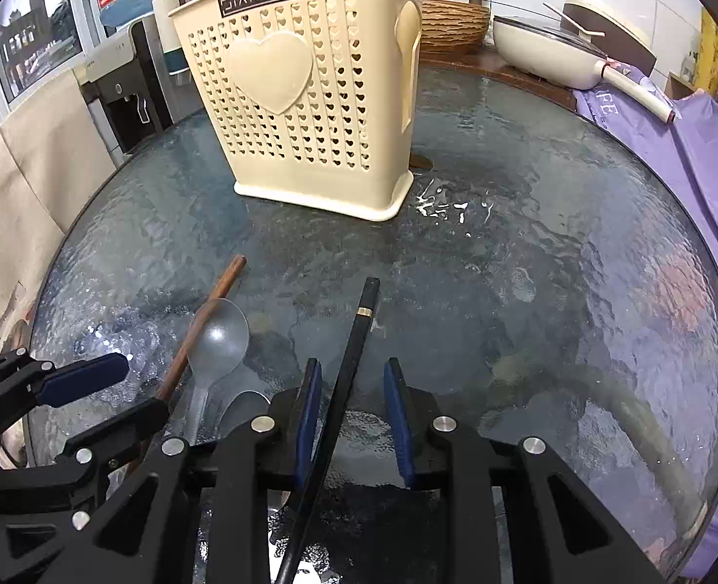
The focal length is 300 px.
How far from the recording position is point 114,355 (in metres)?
0.116

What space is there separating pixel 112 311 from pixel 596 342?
311 millimetres

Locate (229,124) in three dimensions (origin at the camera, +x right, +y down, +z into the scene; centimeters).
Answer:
(-8.5, -11.0, 16.4)

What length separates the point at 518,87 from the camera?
1.318 ft

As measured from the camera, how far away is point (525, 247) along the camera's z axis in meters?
0.173

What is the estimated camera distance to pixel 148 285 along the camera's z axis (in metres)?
0.173

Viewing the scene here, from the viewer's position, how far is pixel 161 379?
134 millimetres

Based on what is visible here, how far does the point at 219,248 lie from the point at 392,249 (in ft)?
0.373

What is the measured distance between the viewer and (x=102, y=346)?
14.5 cm

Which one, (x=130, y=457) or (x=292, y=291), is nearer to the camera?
(x=130, y=457)

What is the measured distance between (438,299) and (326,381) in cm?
7.0

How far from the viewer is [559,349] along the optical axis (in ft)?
0.434

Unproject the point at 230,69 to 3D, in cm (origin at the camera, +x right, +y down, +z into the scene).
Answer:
(-7.2, -12.6, 12.5)

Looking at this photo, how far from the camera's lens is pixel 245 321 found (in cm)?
15.2

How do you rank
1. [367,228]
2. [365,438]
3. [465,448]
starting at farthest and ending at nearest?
[367,228], [365,438], [465,448]

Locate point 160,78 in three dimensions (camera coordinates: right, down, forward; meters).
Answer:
(-0.503, -0.546, 0.499)

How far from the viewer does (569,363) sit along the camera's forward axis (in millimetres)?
127

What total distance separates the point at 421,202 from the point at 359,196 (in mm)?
47

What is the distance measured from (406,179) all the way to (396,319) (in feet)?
0.358

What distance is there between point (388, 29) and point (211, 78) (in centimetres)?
11.2

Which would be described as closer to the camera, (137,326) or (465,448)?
(465,448)

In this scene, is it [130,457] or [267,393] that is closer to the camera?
[130,457]

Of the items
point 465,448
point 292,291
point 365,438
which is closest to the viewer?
point 465,448
